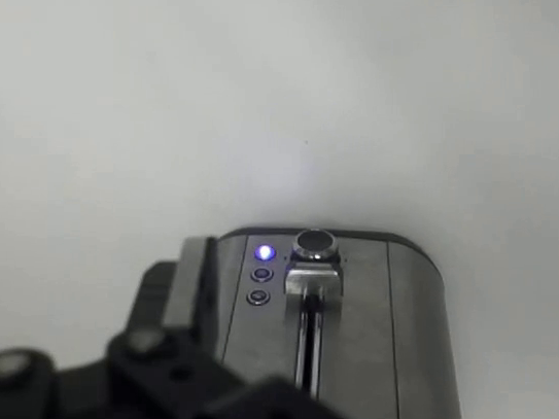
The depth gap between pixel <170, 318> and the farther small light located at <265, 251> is 321 mm.
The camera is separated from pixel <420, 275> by 433 mm.
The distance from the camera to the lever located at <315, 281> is 412 mm.
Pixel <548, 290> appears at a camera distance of 474 mm.
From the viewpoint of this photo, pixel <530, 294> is 476 mm away.
